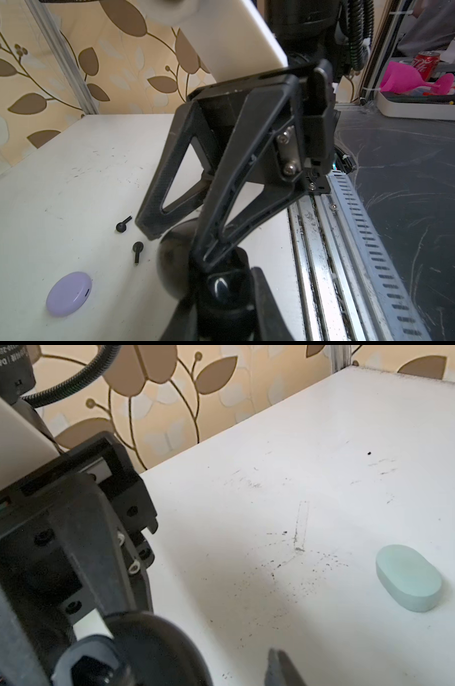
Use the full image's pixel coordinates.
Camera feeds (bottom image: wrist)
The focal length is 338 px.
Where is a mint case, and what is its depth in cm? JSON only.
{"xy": [408, 579], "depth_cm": 29.9}
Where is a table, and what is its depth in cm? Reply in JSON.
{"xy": [390, 448], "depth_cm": 49.8}
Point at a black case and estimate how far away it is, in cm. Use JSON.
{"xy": [170, 673], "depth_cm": 9.0}
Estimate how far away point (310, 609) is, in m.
0.329
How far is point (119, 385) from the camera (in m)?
0.640
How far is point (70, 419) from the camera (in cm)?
62.5
